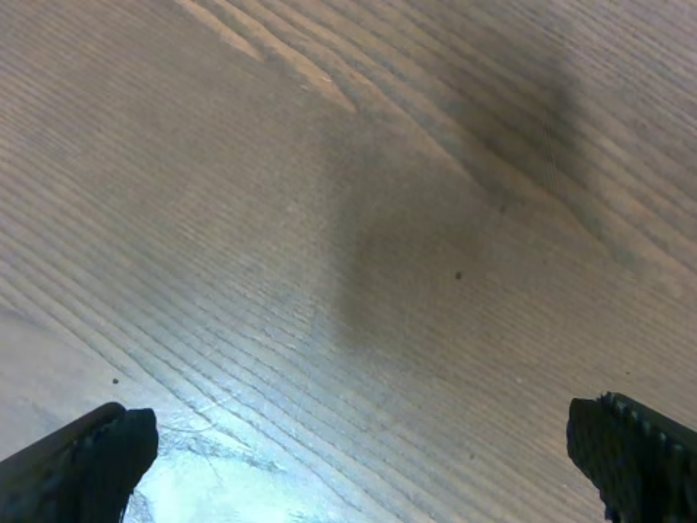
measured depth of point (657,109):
26.4 centimeters
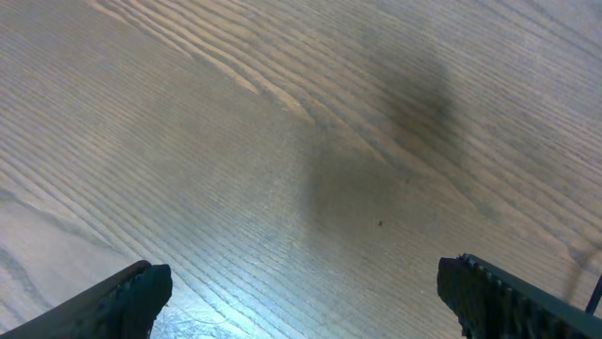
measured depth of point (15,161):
27.0 centimeters
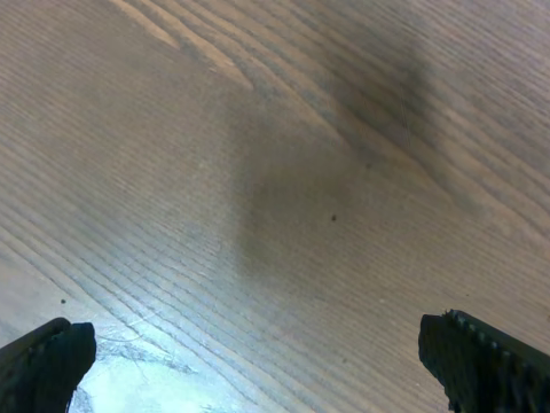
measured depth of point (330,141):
26.0 centimeters
